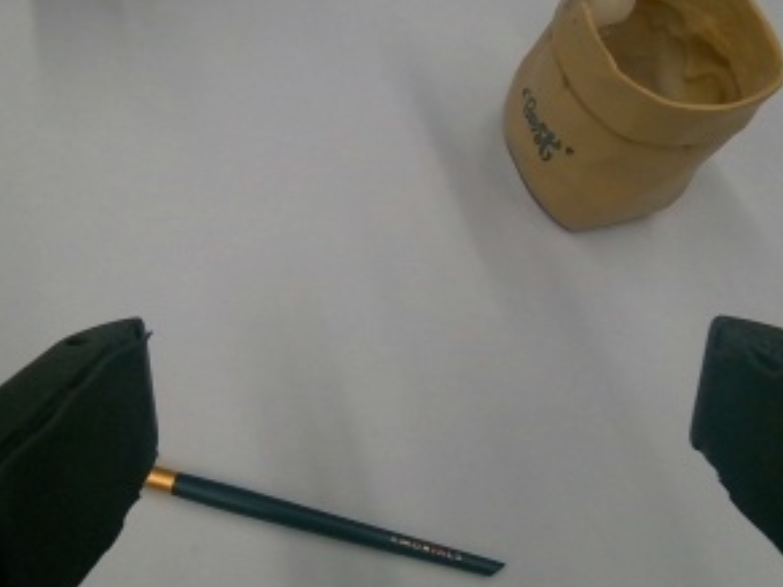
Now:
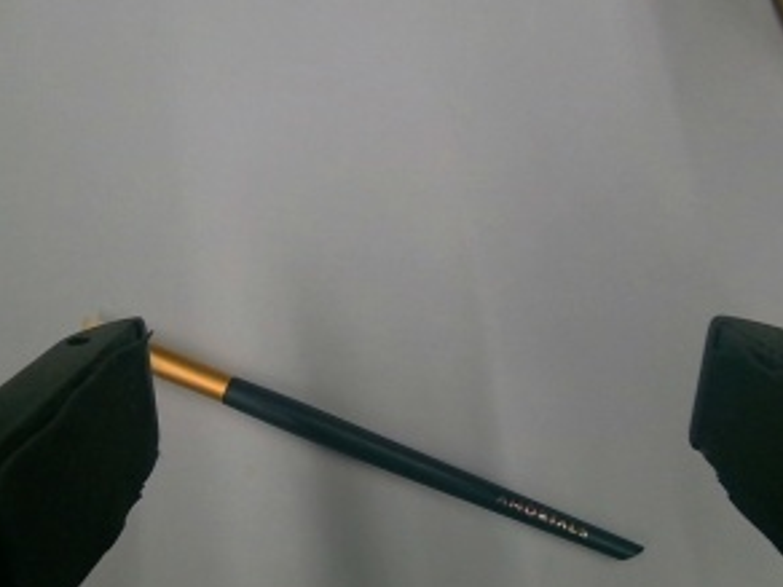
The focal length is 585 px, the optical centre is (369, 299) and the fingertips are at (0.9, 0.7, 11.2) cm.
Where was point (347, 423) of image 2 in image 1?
[273, 498]
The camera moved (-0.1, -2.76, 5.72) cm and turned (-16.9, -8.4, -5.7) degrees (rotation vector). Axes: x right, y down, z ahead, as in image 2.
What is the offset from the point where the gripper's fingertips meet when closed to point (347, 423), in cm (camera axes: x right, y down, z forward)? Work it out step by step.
In image 1: (273, 498)
Lens distortion: small
Without the rotation = (273, 498) rotated by (16.9, 8.4, 5.7) degrees = (353, 311)
Shift in y = 311 - 423 = -112 px
Pixels from centre = 311 - 299 = 12 px
Depth = (focal length * move down - pixels from centre * move ahead) / shift = (585 * (-2.76) - 12 * 5.72) / (-112) = (-1614.6 - 68.64) / (-112) = -1683.24 / (-112) = 15.0 cm
Right of the camera = (x - centre x) * depth / focal length = (347 - 369) * 15.0 / 585 = -0.6 cm
Down from the camera = (y - centre y) * depth / focal length = (423 - 299) * 15.0 / 585 = 3.2 cm
Offset = (right, down, depth) - fingertips = (-0.6, 3.2, 15.0) - (0.9, 0.7, 11.2) = (-1.5, 2.5, 3.8) cm
Between the fingers? no
